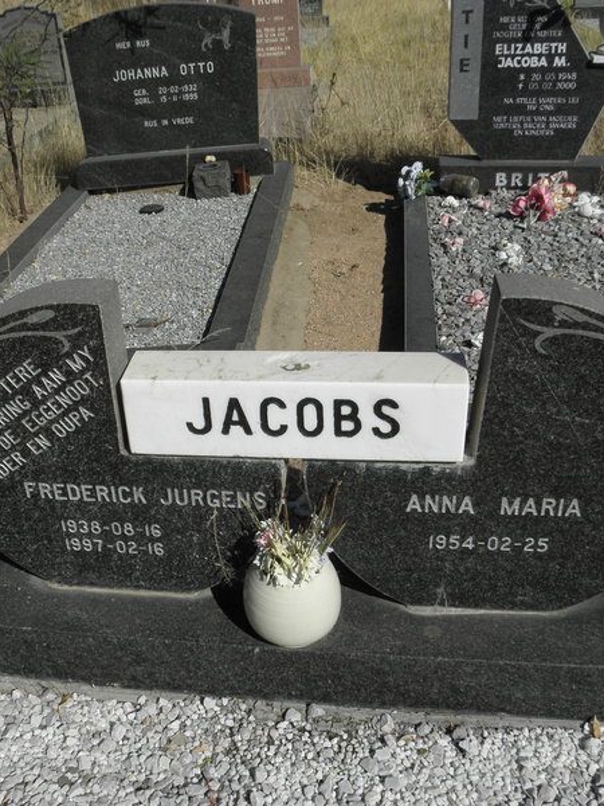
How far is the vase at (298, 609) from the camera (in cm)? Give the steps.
Endpoints: (242, 602), (341, 602)
Actual span ≈ 16.4 cm
Span in pixels = 341 − 242 = 99 px
Focal length ≈ 810 px
Distance = focal length × actual span ÷ span in pixels = 810 × 16.4 ÷ 99 = 134.2 cm
